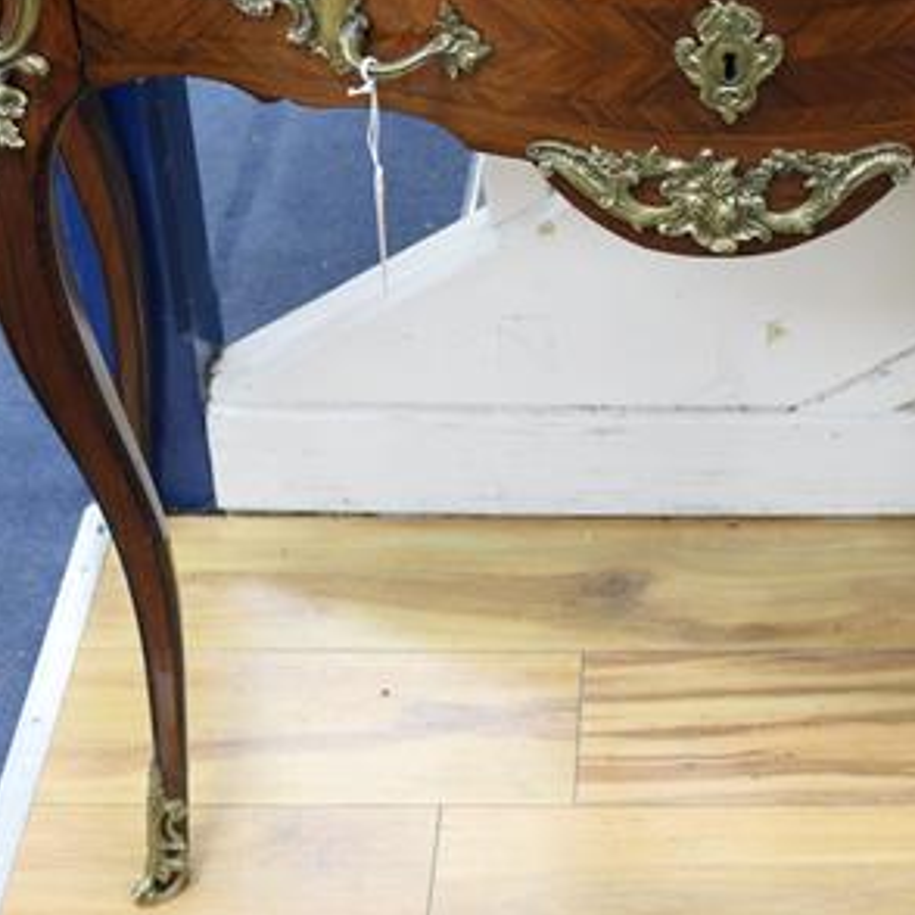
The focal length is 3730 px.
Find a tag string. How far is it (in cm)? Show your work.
Location: (378, 163)
Edge pixels: (365, 57), (387, 294)
Size in pixels = sqrt((387 - 365)^2 + (294 - 57)^2) = 238 px
True size: about 14.8 cm
Distance from the camera = focal length * true size / size in pixels = 3730 * 14.8 / 238 = 231.9 cm
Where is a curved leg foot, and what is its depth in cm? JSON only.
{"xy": [51, 300], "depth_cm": 240.1}
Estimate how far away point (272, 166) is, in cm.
351.4
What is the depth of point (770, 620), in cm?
292.0
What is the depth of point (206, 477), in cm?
302.6
